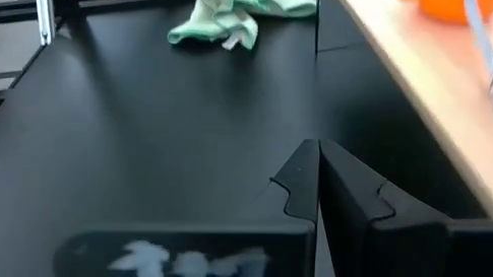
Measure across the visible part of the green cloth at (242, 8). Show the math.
True span: about 21.5 cm
Edge pixels: (195, 4), (309, 15)
Span in the image = sqrt((309 - 195)^2 + (15 - 4)^2) = 115 px
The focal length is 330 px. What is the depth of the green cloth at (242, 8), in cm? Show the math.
Distance = focal length * true span / span in the image = 330 * 21.5 / 115 = 61.7 cm
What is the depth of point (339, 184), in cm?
7.3
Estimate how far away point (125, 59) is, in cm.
56.4
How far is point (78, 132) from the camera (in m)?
0.441
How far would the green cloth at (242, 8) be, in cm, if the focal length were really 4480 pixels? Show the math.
Distance = focal length * true span / span in the image = 4480 * 21.5 / 115 = 837.6 cm
